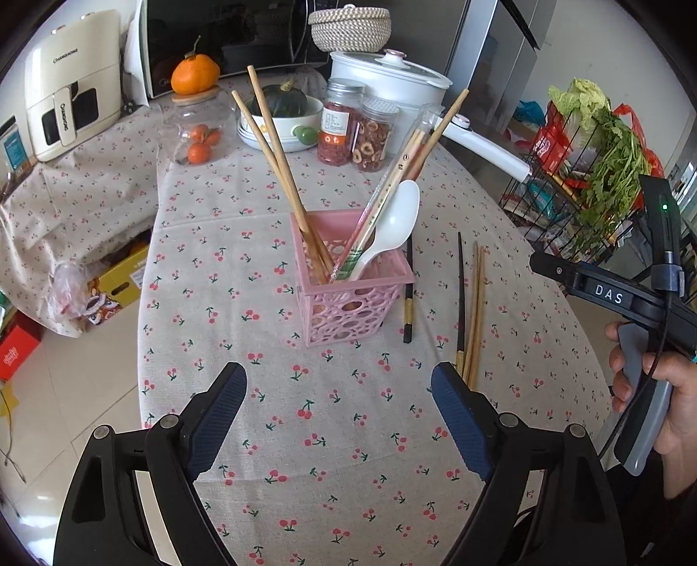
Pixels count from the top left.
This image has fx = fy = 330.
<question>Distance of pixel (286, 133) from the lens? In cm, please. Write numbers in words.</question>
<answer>Thirty-eight centimetres.</answer>
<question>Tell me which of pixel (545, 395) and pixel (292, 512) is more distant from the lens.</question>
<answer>Pixel (545, 395).</answer>
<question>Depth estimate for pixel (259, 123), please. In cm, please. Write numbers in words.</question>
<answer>Thirty-six centimetres.</answer>
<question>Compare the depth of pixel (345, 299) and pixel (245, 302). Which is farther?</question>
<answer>Pixel (245, 302).</answer>
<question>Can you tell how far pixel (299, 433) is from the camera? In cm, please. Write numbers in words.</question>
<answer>Twenty centimetres.</answer>
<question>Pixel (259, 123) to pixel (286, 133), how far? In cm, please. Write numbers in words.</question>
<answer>Five centimetres.</answer>
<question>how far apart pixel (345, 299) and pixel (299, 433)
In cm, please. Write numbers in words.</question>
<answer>Twelve centimetres.</answer>
